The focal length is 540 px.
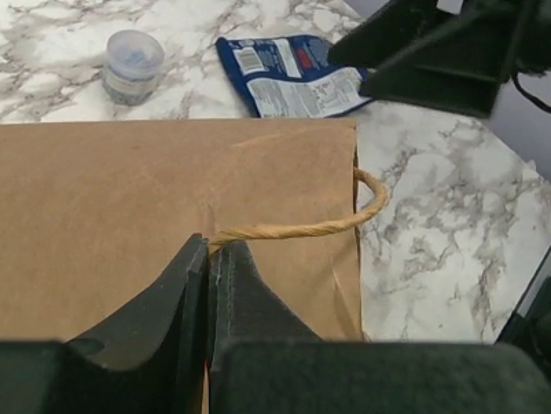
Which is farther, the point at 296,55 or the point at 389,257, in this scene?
the point at 296,55

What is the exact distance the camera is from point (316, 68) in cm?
69.7

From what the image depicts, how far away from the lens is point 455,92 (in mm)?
332

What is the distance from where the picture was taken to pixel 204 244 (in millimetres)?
132

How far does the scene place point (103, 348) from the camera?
7.1 centimetres

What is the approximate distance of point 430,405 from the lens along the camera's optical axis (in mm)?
32

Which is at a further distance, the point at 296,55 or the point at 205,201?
the point at 296,55

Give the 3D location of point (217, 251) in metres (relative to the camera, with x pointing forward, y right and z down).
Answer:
(0.128, -0.014, 0.010)

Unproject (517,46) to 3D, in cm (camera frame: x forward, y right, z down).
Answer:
(31.3, 13.9, -9.3)

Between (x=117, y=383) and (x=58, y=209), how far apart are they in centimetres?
23.4

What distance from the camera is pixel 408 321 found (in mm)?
559

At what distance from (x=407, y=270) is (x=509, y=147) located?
31.5 centimetres

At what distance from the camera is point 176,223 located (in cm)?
23.3

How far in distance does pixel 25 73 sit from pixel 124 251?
389 millimetres

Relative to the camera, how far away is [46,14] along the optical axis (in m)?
0.58

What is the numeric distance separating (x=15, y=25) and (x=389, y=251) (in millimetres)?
476

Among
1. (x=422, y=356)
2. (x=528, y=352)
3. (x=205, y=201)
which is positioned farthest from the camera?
(x=528, y=352)
